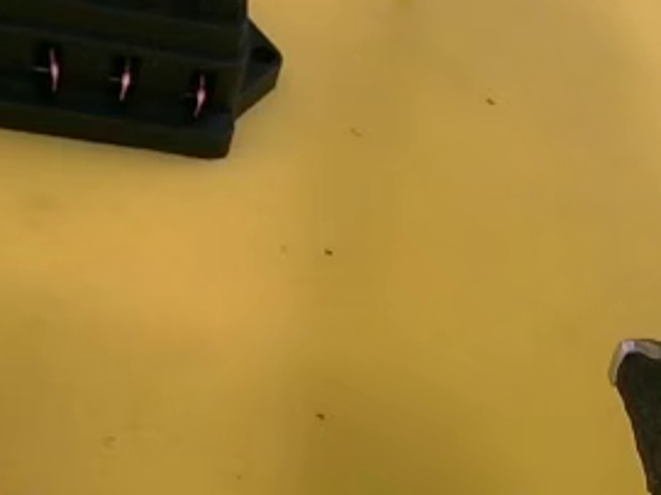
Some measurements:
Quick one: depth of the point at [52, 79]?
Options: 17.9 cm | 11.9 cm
17.9 cm
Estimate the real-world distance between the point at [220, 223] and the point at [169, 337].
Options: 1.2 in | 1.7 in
1.2 in
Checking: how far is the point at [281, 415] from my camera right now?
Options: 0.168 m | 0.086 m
0.168 m
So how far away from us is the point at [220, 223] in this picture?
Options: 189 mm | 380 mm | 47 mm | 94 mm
189 mm
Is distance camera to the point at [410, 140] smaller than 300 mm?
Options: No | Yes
Yes
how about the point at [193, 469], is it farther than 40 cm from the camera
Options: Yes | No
No
